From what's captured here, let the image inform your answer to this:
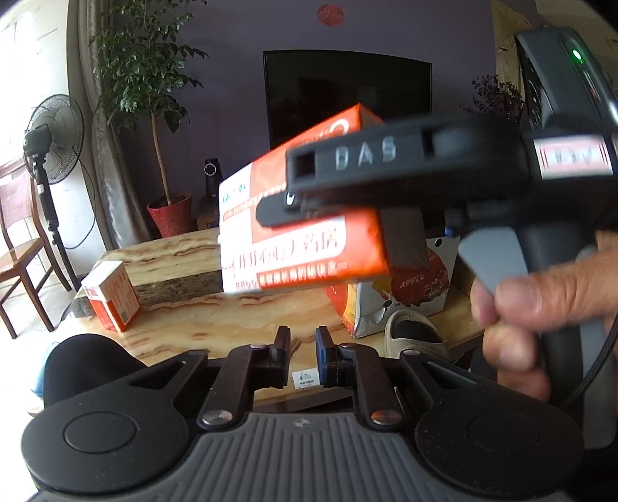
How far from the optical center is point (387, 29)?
144.3 centimetres

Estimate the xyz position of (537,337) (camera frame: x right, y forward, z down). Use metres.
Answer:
(0.096, 0.086, 0.028)

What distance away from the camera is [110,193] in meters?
1.23

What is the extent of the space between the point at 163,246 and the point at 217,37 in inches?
53.09

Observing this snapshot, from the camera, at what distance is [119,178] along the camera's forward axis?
121.4cm

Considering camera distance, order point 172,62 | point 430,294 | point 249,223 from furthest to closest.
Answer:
point 172,62, point 430,294, point 249,223

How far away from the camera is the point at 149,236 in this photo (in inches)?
57.61

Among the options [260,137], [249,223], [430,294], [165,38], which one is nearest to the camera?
[249,223]

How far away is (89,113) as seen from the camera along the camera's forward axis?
3.330 feet

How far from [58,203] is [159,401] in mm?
1637

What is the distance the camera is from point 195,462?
4.4cm

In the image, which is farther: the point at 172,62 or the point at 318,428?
the point at 172,62

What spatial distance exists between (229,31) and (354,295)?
173.0 cm

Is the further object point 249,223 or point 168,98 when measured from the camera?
point 168,98

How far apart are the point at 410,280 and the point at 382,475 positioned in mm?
445

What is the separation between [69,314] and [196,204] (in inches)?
49.80

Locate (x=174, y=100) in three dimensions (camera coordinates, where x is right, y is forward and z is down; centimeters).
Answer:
(-63.6, 114.5, -82.8)

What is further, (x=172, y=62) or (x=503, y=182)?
(x=172, y=62)

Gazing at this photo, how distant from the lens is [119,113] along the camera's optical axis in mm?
1062

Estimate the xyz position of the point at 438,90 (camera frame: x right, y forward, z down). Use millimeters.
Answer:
(1069, 1754, -1390)

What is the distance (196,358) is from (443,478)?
0.266 ft

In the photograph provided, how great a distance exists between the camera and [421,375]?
3.11 inches

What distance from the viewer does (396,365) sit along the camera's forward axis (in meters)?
0.09
